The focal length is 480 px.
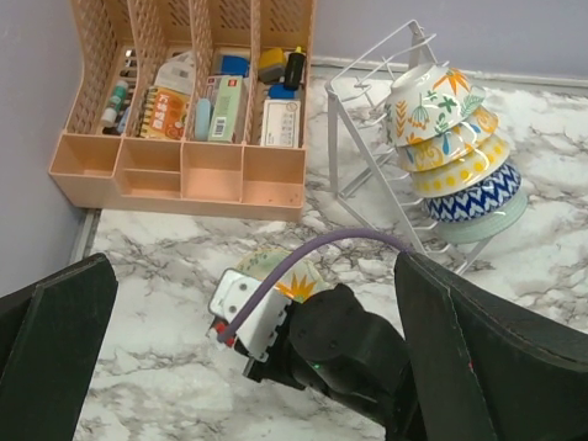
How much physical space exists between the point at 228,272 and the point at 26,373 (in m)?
0.30

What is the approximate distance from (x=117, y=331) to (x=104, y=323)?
1.640 ft

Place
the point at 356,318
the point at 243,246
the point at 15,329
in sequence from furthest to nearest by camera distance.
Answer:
1. the point at 243,246
2. the point at 356,318
3. the point at 15,329

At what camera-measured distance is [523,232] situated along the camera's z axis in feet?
2.26

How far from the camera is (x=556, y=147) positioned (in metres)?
0.76

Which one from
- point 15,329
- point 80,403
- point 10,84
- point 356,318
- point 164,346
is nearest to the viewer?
point 15,329

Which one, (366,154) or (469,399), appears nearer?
(469,399)

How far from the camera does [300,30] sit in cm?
76.5

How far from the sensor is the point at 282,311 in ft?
1.41

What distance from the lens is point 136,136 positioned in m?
0.68

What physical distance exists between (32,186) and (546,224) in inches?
27.08

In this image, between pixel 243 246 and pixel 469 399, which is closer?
pixel 469 399

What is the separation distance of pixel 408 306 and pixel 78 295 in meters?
0.09

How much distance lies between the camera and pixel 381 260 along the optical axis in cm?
66.0

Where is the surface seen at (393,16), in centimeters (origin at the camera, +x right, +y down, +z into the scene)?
(15.5, -31.7, 74.3)

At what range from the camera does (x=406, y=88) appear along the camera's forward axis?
51.1cm

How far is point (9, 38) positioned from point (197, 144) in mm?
240

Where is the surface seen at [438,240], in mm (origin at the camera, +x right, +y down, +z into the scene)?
(200, 28, 678)

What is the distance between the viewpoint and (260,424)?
1.843 ft

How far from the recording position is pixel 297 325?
1.172 feet

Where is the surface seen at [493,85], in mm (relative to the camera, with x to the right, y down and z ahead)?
(336, -227, 812)

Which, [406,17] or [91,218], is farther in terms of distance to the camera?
[406,17]

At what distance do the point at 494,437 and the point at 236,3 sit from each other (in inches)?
29.65
